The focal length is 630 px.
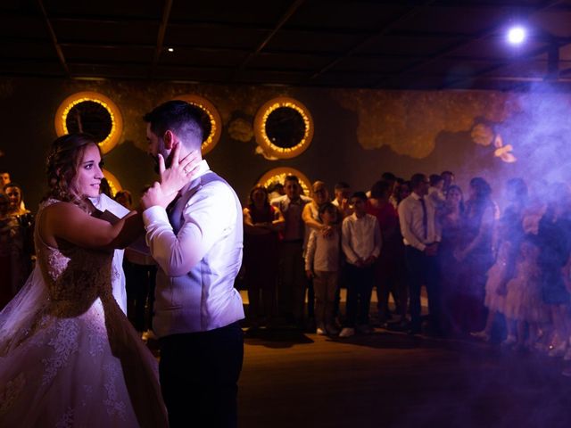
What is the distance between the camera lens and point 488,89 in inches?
441

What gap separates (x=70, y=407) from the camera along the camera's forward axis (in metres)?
2.25

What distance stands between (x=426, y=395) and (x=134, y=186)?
699 centimetres

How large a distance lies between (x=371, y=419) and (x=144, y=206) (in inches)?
94.9

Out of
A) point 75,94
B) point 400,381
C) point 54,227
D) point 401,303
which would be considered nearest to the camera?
point 54,227

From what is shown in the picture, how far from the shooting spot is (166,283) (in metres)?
1.92

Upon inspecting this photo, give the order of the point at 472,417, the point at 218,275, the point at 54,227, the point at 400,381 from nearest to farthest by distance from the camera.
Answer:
the point at 218,275, the point at 54,227, the point at 472,417, the point at 400,381

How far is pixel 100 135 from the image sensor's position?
9.91 meters

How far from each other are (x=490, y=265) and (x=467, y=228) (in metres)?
0.41

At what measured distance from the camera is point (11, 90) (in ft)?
32.1

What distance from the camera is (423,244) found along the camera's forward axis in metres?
6.25

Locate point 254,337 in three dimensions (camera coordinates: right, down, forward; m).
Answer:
(-0.30, 1.22, 6.18)

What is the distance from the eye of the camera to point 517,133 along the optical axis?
37.0 feet

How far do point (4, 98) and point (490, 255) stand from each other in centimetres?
768

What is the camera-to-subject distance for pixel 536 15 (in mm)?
7051

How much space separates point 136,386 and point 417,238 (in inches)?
172

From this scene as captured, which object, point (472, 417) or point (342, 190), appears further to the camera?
point (342, 190)

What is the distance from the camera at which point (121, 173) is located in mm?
10023

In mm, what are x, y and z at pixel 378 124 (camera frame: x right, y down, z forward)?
(1607, -1546, 10820)

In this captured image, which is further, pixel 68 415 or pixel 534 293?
pixel 534 293

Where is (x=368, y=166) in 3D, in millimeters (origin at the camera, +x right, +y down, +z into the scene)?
(1444, -826, 10867)

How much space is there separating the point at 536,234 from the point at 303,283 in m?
2.50

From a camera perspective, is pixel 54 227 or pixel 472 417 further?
pixel 472 417
